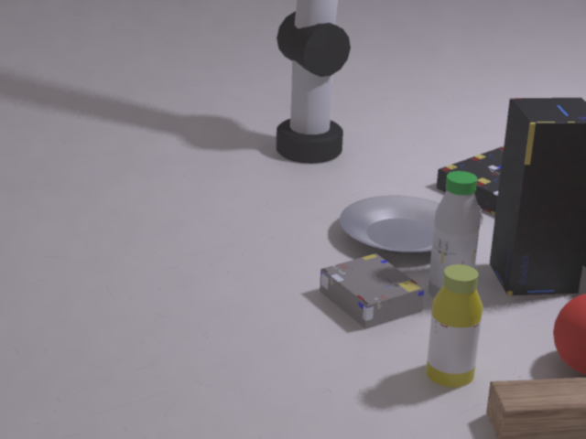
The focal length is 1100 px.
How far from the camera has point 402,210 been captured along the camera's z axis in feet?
4.287

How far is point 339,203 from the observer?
4.401 ft

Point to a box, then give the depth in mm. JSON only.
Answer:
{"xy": [541, 198], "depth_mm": 1103}

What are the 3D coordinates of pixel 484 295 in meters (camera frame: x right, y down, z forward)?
(0.200, 0.080, 1.151)

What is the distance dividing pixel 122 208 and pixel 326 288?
12.18 inches

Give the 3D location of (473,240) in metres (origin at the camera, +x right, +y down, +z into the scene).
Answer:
(0.182, 0.022, 1.110)

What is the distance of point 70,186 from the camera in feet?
4.474

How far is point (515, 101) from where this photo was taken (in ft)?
3.672

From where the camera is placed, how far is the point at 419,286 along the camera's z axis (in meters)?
1.107

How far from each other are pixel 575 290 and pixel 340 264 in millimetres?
250

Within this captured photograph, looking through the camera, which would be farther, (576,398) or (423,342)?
(423,342)

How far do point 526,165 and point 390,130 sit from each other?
1.613 feet

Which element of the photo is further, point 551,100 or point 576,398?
point 551,100

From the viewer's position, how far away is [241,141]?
1.510 metres

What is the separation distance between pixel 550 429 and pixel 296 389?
0.225 m

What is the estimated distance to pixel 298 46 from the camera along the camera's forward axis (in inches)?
54.55

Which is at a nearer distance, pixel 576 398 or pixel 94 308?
pixel 576 398

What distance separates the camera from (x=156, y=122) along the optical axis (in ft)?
5.133
